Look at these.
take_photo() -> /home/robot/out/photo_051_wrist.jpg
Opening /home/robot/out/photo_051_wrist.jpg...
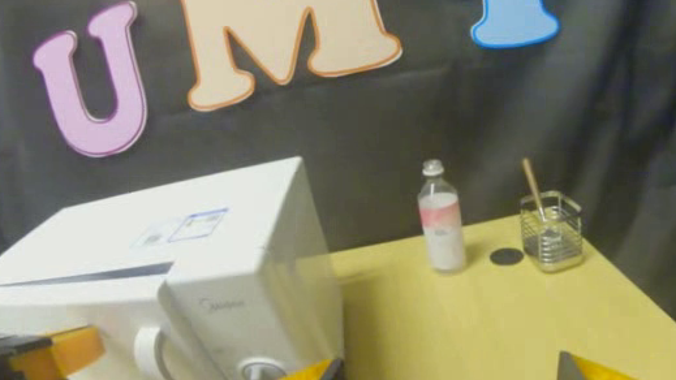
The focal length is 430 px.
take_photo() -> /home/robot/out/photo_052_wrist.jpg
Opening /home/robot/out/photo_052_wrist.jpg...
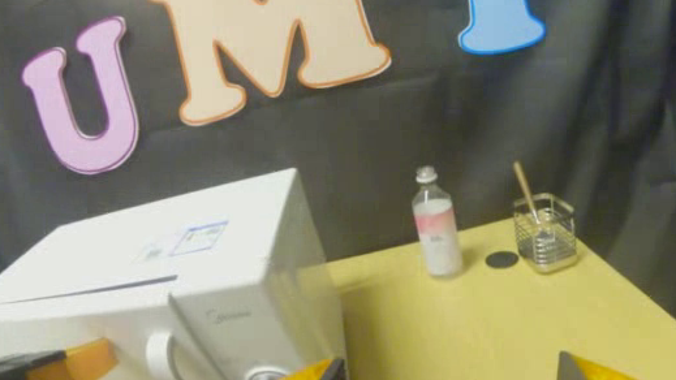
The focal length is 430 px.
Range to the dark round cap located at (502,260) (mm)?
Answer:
Approximately 631 mm.
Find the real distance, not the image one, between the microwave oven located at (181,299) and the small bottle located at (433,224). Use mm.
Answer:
My estimate is 408 mm.
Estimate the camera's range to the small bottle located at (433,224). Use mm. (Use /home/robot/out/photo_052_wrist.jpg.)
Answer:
That's 605 mm.
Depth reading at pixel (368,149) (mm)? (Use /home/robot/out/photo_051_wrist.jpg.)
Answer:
Somewhere near 706 mm.
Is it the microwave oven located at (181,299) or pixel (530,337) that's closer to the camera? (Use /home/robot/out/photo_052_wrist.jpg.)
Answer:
The nearer one is the microwave oven located at (181,299).
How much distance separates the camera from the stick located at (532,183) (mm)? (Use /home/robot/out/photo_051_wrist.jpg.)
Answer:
The stick located at (532,183) sits about 601 mm away.
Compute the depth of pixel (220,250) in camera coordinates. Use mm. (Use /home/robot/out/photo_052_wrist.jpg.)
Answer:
344 mm or so.
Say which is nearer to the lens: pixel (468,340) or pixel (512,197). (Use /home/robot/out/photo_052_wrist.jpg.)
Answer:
Pixel (468,340) is the nearer one.
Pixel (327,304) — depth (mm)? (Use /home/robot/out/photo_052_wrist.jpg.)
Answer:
I'd say 496 mm.
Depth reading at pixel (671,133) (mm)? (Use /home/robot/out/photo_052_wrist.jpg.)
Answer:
About 669 mm.
